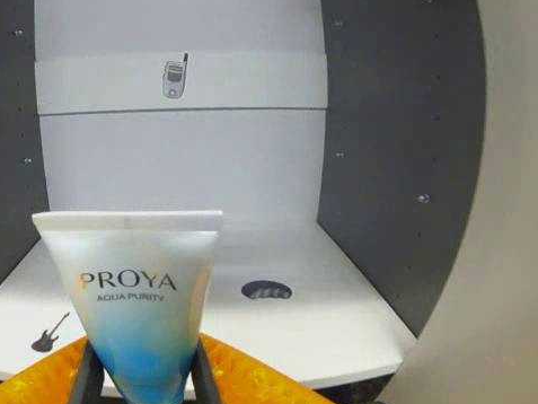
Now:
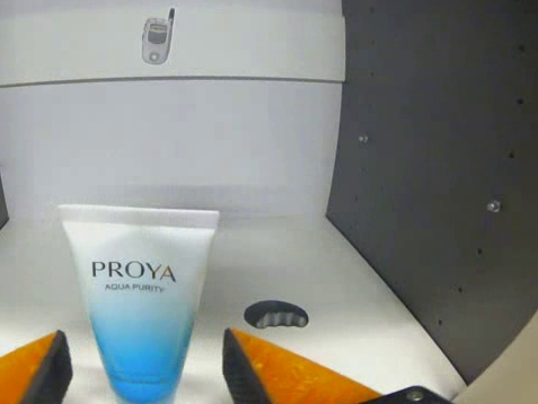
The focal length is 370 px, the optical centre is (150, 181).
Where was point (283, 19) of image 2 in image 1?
[276, 59]
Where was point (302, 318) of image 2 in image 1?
[287, 293]
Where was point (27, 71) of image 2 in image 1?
[71, 103]
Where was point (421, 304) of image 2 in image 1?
[382, 281]
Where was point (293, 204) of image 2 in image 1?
[288, 210]
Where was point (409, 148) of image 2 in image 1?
[369, 159]
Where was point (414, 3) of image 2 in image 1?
[371, 45]
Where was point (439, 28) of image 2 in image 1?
[386, 65]
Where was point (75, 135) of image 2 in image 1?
[110, 155]
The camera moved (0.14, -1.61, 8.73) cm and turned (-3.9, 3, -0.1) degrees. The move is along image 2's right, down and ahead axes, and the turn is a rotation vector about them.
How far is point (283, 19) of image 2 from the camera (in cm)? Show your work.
In image 1: (276, 59)
Lens distortion: too large to triangulate
Estimated depth ≈ 29.9 cm
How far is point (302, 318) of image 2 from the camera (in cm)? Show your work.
In image 1: (287, 293)
Lens distortion: too large to triangulate
Estimated depth ≈ 21.9 cm
